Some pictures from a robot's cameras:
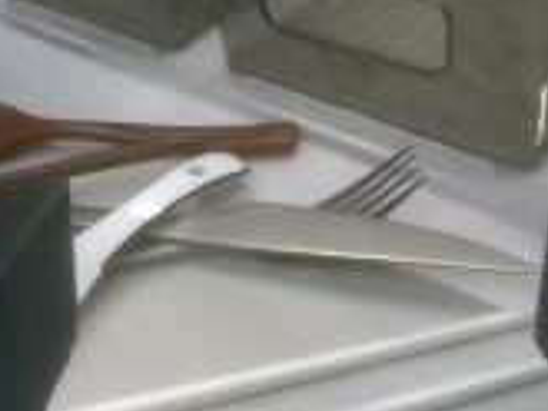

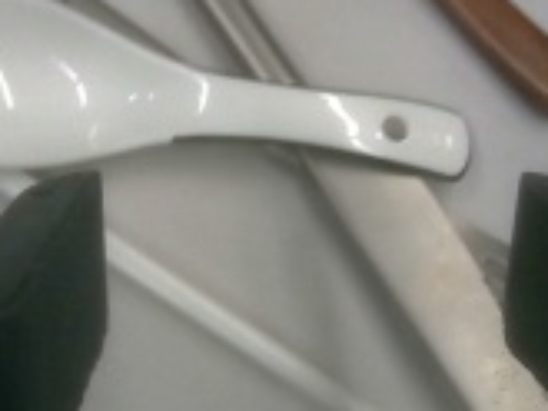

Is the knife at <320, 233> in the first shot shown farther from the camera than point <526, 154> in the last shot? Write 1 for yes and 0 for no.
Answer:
1
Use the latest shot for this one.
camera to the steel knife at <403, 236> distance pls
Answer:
about 6.4 in
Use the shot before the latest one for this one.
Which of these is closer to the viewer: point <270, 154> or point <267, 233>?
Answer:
point <267, 233>
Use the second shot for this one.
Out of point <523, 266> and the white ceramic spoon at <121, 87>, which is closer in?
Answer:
point <523, 266>
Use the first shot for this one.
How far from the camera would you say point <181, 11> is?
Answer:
about 13.6 in
